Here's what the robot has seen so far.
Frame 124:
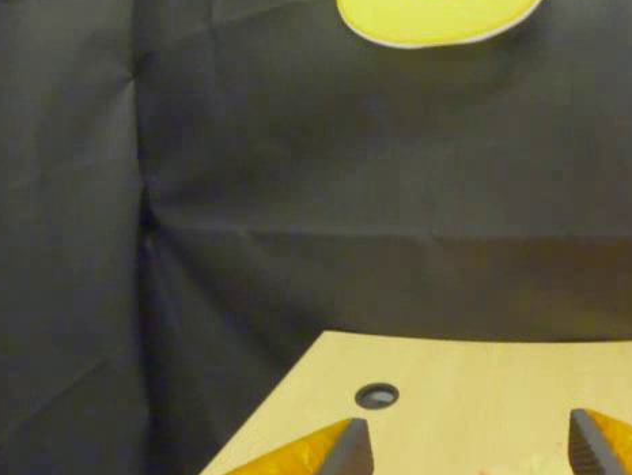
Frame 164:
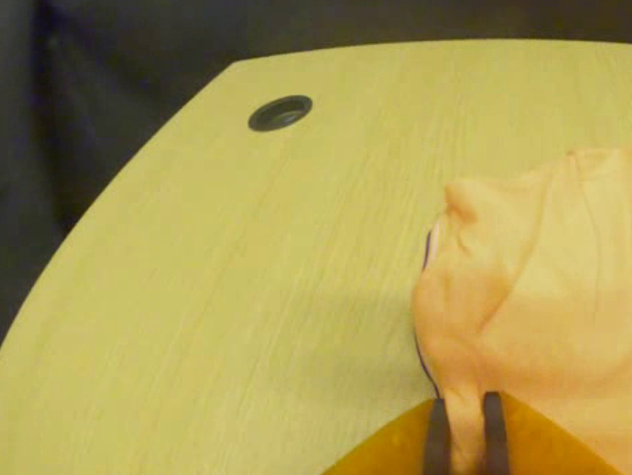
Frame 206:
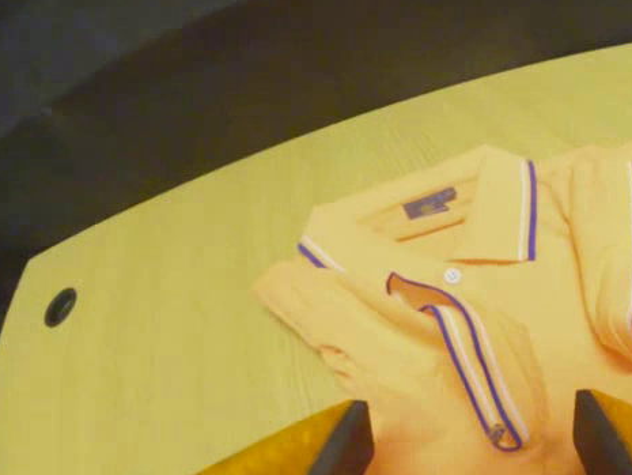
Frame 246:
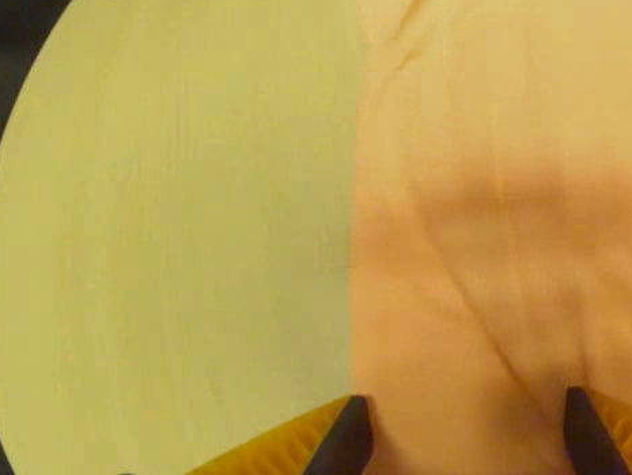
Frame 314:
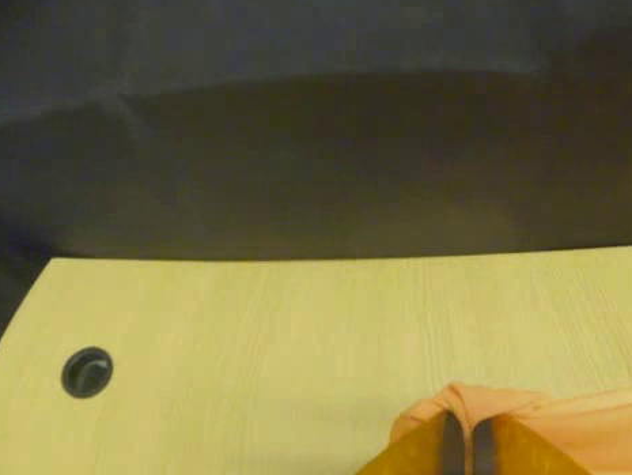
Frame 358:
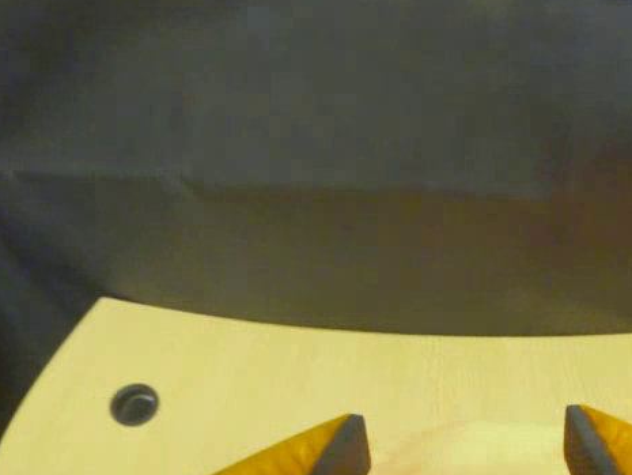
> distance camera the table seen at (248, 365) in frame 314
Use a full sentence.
From where the picture was taken, the table seen at (248, 365) in frame 314 is about 315 millimetres away.
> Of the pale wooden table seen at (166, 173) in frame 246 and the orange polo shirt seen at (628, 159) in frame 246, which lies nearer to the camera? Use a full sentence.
The pale wooden table seen at (166, 173) in frame 246 and the orange polo shirt seen at (628, 159) in frame 246 differ in depth, and the closer of them is the orange polo shirt.
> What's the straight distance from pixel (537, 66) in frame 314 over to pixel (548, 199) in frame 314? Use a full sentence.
As the crow flies, pixel (537, 66) in frame 314 to pixel (548, 199) in frame 314 is 129 millimetres.
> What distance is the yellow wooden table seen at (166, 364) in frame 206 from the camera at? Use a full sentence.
The distance between the camera and the yellow wooden table seen at (166, 364) in frame 206 comes out to 311 millimetres.
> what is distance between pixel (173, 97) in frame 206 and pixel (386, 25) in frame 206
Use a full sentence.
A string stretched from pixel (173, 97) in frame 206 to pixel (386, 25) in frame 206 would measure 251 millimetres.
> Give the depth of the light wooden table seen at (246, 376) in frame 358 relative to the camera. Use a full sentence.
The camera sees the light wooden table seen at (246, 376) in frame 358 at a depth of 408 millimetres.
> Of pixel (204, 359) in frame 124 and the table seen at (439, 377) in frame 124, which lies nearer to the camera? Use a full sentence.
Measured from the camera, the closer of pixel (204, 359) in frame 124 and the table seen at (439, 377) in frame 124 is the table seen at (439, 377) in frame 124.
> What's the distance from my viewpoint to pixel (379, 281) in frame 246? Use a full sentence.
Looking through the camera, pixel (379, 281) in frame 246 is about 163 millimetres away.
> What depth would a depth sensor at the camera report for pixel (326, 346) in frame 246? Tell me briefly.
The depth of pixel (326, 346) in frame 246 is 164 millimetres.
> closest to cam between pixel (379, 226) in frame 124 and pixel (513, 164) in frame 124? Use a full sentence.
Of the two, pixel (379, 226) in frame 124 and pixel (513, 164) in frame 124, the one nearest the camera is pixel (513, 164) in frame 124.
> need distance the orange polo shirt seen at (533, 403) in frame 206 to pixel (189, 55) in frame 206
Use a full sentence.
The straight-line distance between the orange polo shirt seen at (533, 403) in frame 206 and pixel (189, 55) in frame 206 is 470 millimetres.
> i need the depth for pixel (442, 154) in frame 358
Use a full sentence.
The distance from the camera to pixel (442, 154) in frame 358 is 317 millimetres.
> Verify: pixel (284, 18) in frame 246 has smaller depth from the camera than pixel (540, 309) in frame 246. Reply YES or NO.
NO.
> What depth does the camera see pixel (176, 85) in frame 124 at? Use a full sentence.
The distance between the camera and pixel (176, 85) in frame 124 comes out to 770 millimetres.
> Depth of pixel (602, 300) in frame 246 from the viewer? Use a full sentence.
Measured from the camera, pixel (602, 300) in frame 246 is 124 millimetres away.
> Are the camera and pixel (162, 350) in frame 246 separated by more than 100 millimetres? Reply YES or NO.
YES.
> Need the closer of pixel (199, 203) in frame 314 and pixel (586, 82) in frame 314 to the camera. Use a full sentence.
Between pixel (199, 203) in frame 314 and pixel (586, 82) in frame 314, the one that comes first in depth is pixel (586, 82) in frame 314.
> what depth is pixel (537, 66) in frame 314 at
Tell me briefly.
Pixel (537, 66) in frame 314 is at a depth of 245 millimetres.
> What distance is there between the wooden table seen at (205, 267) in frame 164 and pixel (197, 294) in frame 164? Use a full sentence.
The direct distance between the wooden table seen at (205, 267) in frame 164 and pixel (197, 294) in frame 164 works out to 21 millimetres.
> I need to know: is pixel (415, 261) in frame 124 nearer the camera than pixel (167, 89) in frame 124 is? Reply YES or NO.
YES.
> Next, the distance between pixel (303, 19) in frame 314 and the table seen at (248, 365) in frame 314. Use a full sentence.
A straight line from pixel (303, 19) in frame 314 to the table seen at (248, 365) in frame 314 would be 278 millimetres long.
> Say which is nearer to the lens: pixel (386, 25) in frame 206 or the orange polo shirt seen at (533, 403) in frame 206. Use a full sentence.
Between pixel (386, 25) in frame 206 and the orange polo shirt seen at (533, 403) in frame 206, the one closer to the camera is the orange polo shirt seen at (533, 403) in frame 206.
